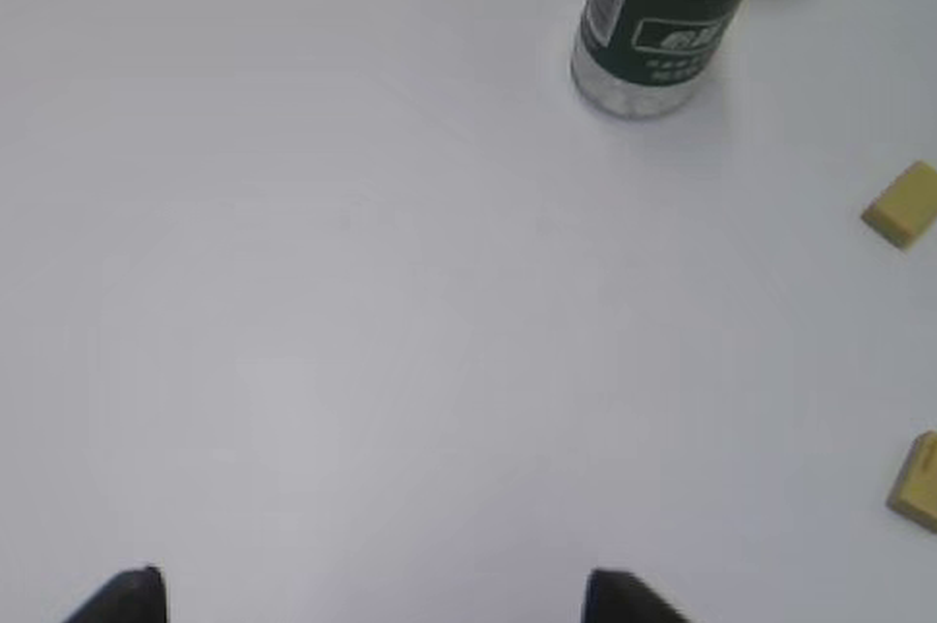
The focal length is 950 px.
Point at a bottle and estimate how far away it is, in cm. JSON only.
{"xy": [657, 12], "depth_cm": 36.9}
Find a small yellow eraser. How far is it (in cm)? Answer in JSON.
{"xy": [928, 494], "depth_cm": 35.4}
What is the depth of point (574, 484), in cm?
36.8
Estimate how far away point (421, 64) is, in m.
0.444
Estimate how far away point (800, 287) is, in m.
0.398
